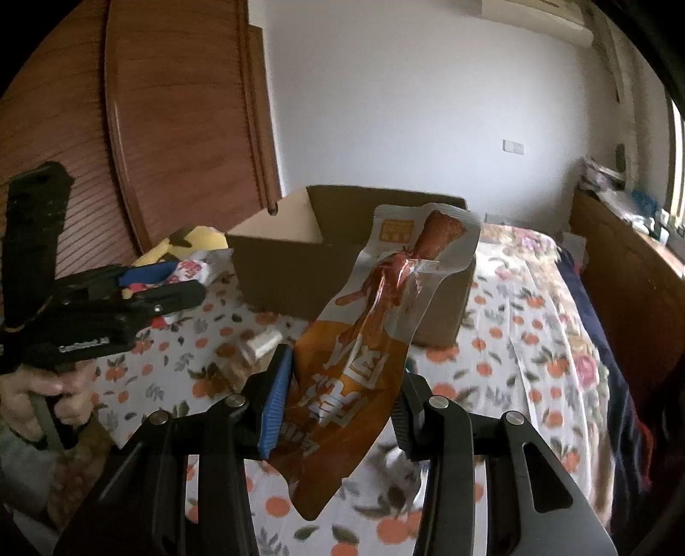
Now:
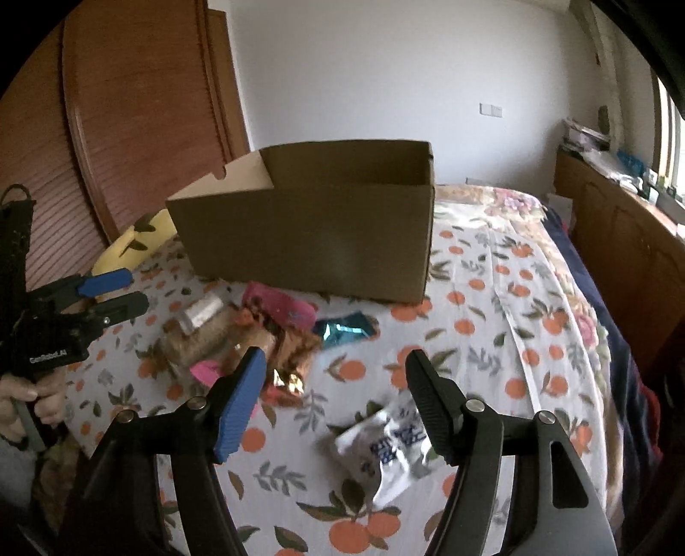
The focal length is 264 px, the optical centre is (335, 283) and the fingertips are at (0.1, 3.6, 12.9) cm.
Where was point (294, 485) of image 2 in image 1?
[350, 491]
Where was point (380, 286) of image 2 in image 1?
[419, 332]
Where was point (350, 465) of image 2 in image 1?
[395, 475]
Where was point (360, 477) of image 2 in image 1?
[403, 484]
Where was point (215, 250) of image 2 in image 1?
[271, 287]
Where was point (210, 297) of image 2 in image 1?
[271, 331]
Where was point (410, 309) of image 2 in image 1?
[442, 352]
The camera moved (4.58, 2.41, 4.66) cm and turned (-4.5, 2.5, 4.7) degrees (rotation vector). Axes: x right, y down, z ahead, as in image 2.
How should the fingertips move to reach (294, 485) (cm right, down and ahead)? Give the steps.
Match in image 1: (350, 491)
Lens distortion: too large to triangulate
Depth ≈ 13.9 cm
Right of the camera ≈ -2.8 cm
Down from the camera ≈ 13.7 cm
Offset = (right, down, depth) - fingertips = (-2.8, 13.7, 13.9) - (0.1, 3.6, 12.9) = (-2.9, 10.1, 1.0) cm
Between the fingers? no
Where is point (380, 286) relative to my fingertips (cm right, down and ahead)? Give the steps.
Match in image 1: (419, 332)
Lens distortion: too large to triangulate
Depth ≈ 25.5 cm
Right of the camera = (x - centre x) * depth / focal length = (380 - 335) * 25.5 / 264 = 4.3 cm
Down from the camera = (y - centre y) * depth / focal length = (286 - 283) * 25.5 / 264 = 0.3 cm
Offset = (right, down, depth) - fingertips = (4.3, 0.3, 25.5) - (0.1, 3.6, 12.9) = (4.2, -3.3, 12.6) cm
Between the fingers? no
